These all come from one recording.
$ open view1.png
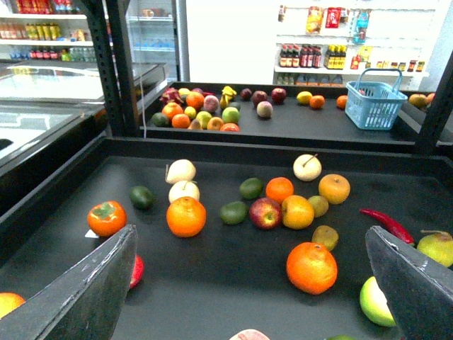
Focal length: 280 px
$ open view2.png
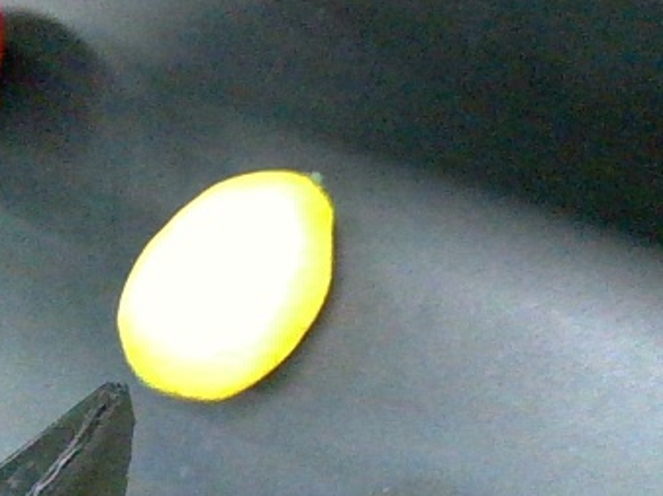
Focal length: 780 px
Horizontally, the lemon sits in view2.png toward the left.
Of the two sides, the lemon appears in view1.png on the right.
